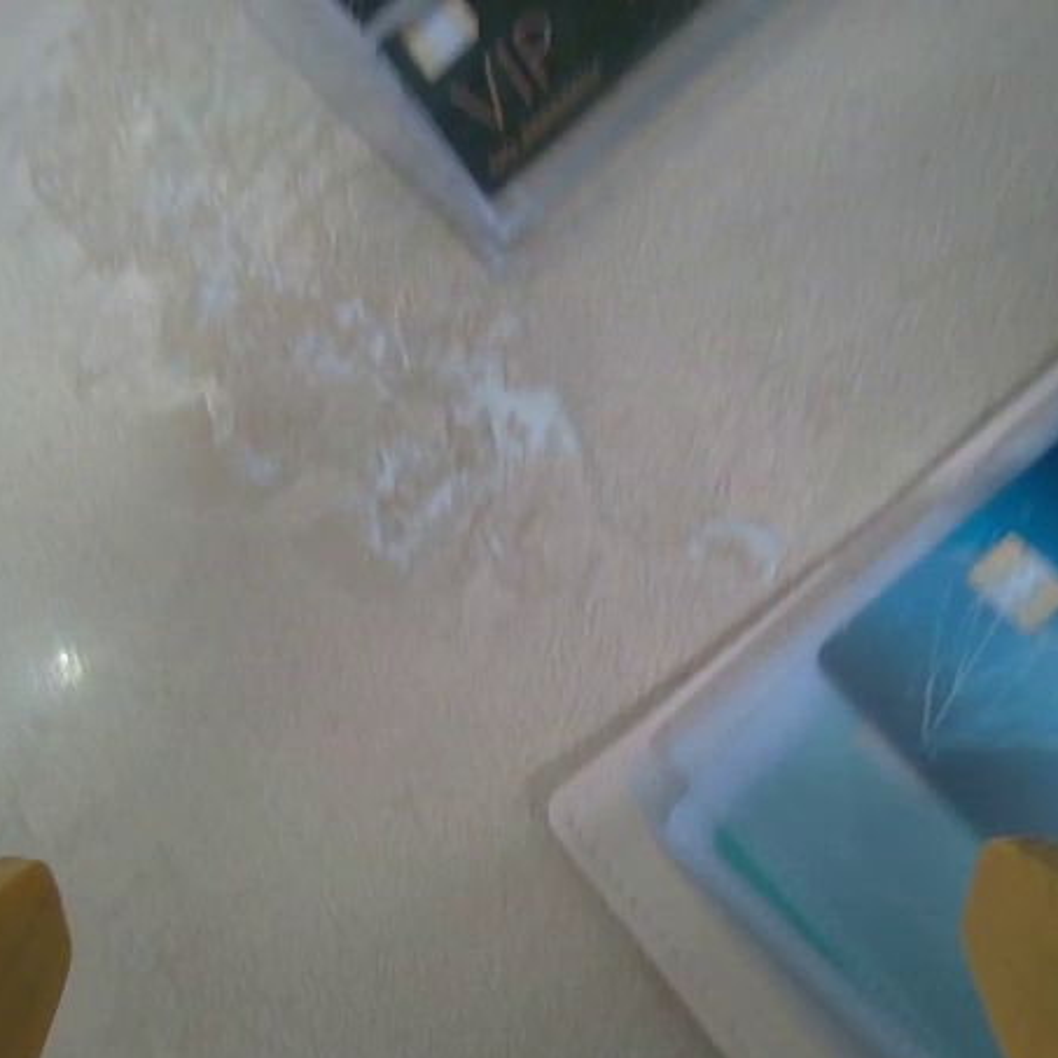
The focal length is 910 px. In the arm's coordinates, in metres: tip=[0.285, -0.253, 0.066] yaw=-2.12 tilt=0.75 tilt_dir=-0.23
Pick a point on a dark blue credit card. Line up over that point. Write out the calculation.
Dark blue credit card: at (1054, 664)
Spot straight below the gripper: (597, 855)
Offset right in the image ≈ 0.064 m
Offset up in the image ≈ 0.026 m
Image right, in the arm's axes = (cos(yaw), sin(yaw)) = (cos(-2.12), sin(-2.12)) = (-0.522, -0.853)
Image up, in the arm's axes = (-sin(yaw), cos(yaw)) = (0.853, -0.522)
Move = offset right × image right + offset up × image up = 0.064 × (-0.522, -0.853) + 0.026 × (0.853, -0.522) = (-0.011, -0.068) m
New position = tip + move = (0.285, -0.253) + (-0.011, -0.068) = (0.274, -0.321) m
Distance to move = √((-0.011)² + (-0.068)²) = 0.069 m
Lined up before moving (within 0.02 m)? 0.069 ≥ 0.02, so no
